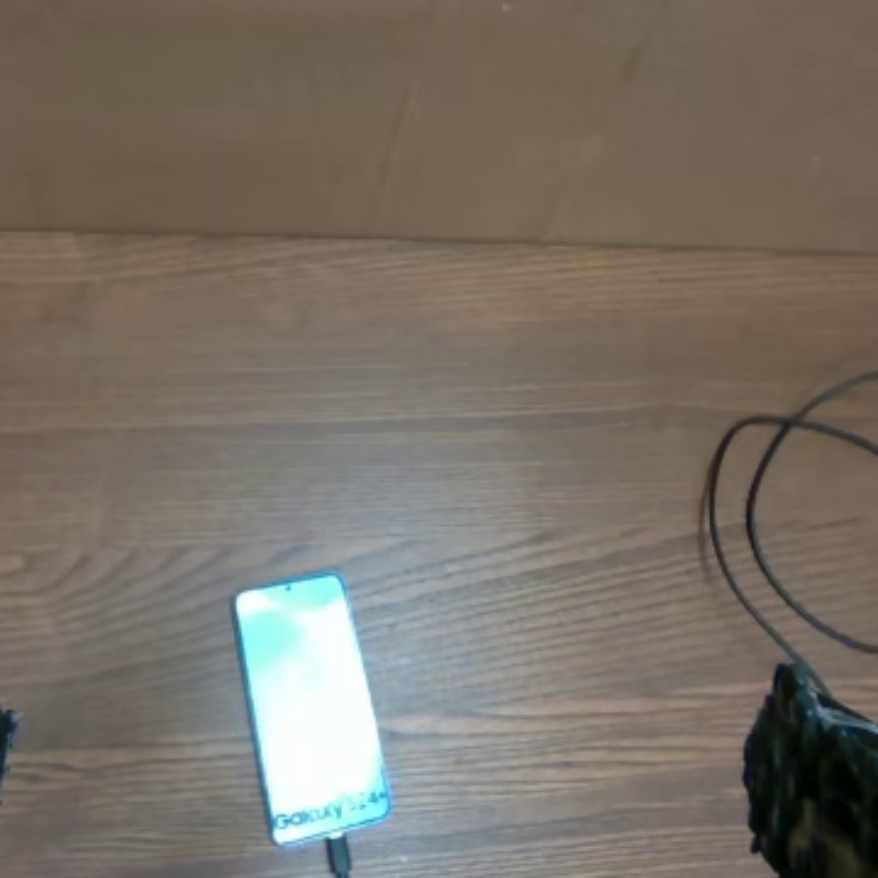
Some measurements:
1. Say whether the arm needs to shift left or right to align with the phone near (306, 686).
Left!
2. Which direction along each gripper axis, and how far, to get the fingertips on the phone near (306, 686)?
Left by 5.3 cm; down by 29.7 cm; forward by 32.0 cm
